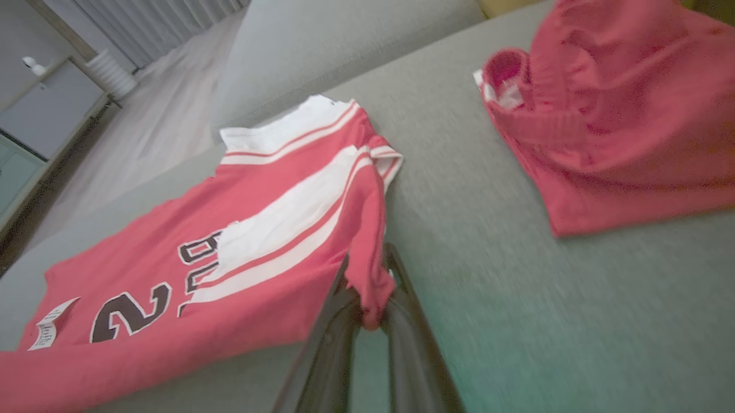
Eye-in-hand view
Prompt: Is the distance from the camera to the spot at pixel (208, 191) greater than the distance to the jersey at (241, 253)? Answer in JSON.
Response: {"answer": true}

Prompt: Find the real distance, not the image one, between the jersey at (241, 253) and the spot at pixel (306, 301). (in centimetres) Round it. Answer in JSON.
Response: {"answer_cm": 8}

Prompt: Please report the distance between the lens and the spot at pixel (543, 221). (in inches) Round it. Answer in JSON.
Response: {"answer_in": 6}

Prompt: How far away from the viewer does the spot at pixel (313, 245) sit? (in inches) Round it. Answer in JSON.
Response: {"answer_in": 7}

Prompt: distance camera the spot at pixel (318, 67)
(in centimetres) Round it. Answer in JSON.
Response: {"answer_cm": 48}

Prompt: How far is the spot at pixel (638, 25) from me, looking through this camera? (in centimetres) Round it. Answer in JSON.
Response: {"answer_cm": 14}

